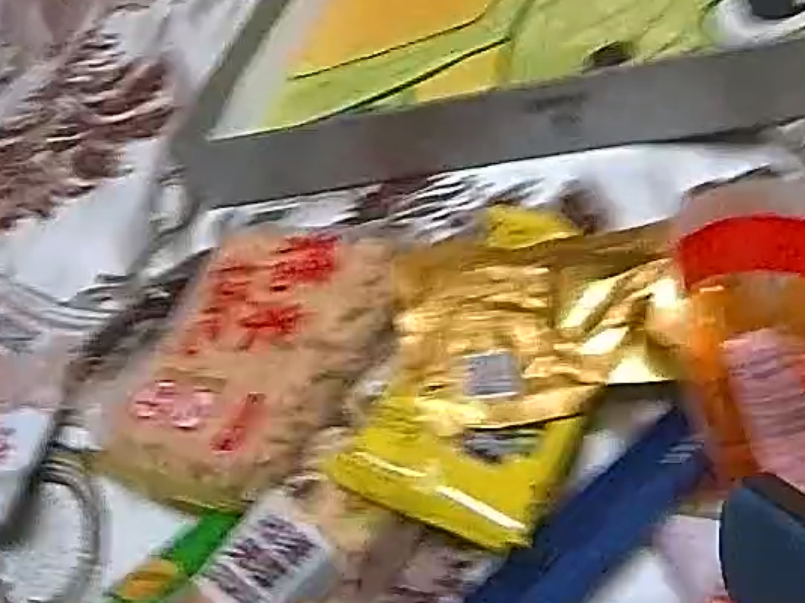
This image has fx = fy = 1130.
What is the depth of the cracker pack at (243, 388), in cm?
36.2
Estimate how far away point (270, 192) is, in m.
0.474
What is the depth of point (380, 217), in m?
0.423
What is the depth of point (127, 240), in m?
0.493
